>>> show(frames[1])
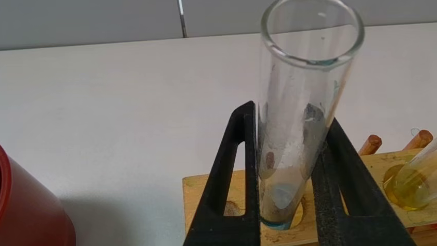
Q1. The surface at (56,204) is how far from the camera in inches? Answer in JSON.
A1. {"result_in": 8.4}

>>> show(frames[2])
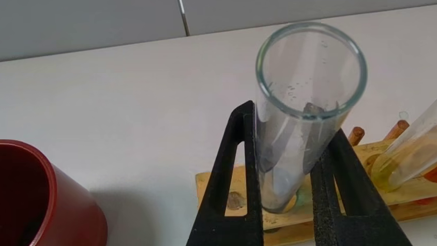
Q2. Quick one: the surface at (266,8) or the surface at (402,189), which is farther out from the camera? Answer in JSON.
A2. {"result": "surface at (266,8)"}

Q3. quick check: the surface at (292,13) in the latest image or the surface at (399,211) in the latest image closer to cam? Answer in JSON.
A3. {"result": "surface at (399,211) in the latest image"}

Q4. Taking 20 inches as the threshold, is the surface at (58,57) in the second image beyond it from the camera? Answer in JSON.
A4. {"result": false}

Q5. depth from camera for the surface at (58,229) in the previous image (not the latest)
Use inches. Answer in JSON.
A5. {"result_in": 8.0}

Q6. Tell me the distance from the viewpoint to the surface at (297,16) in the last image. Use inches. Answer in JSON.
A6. {"result_in": 13.7}

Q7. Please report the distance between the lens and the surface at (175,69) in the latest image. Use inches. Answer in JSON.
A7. {"result_in": 13.4}

